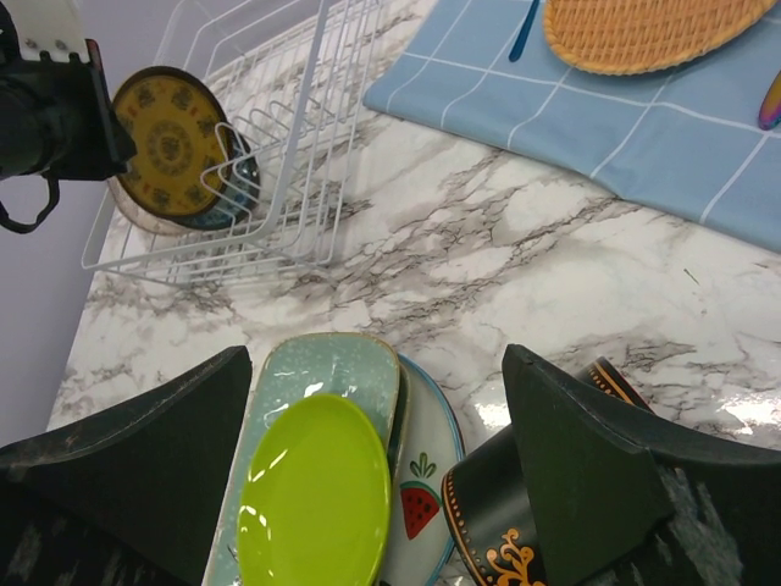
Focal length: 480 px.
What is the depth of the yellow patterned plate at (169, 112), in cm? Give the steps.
Real size: about 15.1 cm
Edge pixels: (169, 68), (179, 217)
Apparent size = sqrt((179 - 169)^2 + (217 - 68)^2) = 149 px
Distance = focal length * real size / apparent size = 480 * 15.1 / 149 = 48.6 cm
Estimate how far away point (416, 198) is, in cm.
45.7
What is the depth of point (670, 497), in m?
0.06
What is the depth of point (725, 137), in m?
0.32
